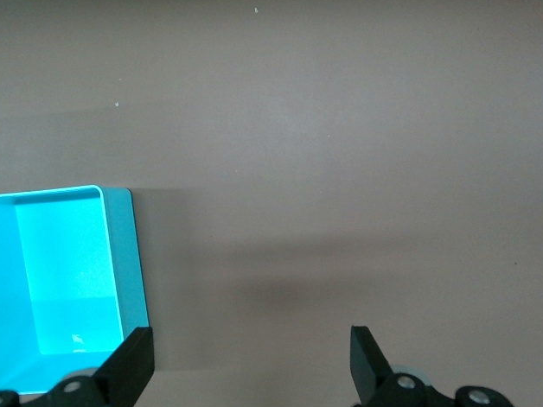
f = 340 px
What's the 3D distance the point at 531,275 to the blue tray seen at 125,263? Tell me briefly. -> About 67.2 cm apart.
Camera distance of the point at 367,368? Tell me briefly. -> Roughly 12.2 cm from the viewpoint.
